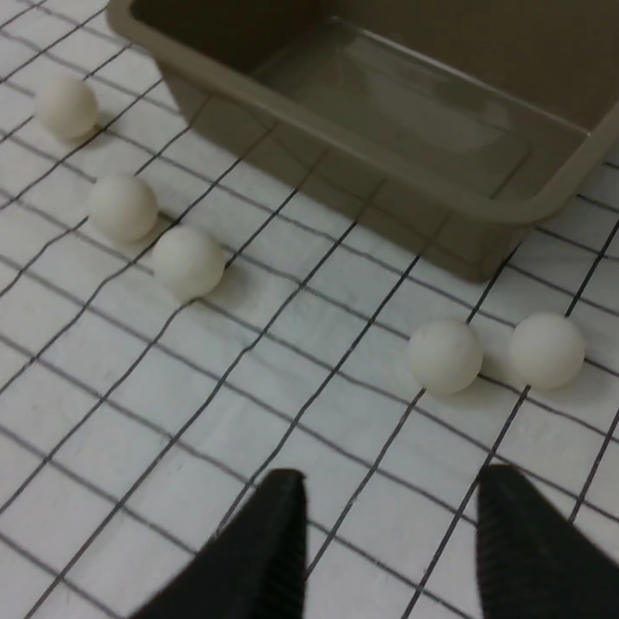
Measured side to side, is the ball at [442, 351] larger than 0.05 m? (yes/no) No
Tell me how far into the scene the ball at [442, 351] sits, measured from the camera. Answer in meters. 0.395 m
